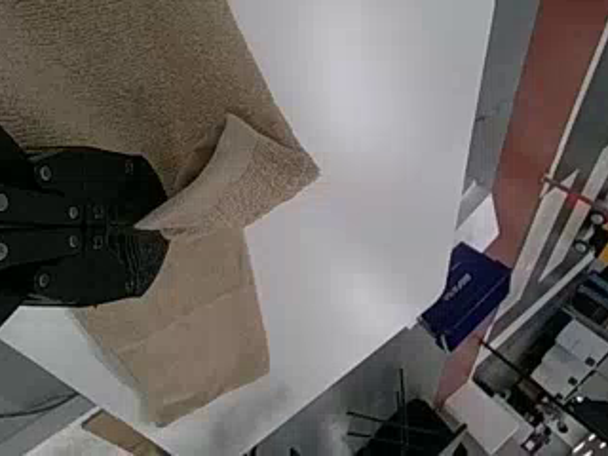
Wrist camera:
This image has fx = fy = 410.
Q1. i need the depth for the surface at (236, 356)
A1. I'd estimate 54.3 cm.

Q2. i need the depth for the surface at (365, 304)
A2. I'd estimate 70.1 cm.

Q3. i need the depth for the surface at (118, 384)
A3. I'd estimate 45.3 cm.

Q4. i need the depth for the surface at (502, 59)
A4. I'd estimate 218.1 cm.

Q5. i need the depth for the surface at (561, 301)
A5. I'd estimate 690.7 cm.

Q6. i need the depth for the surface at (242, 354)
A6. I'd estimate 54.8 cm.

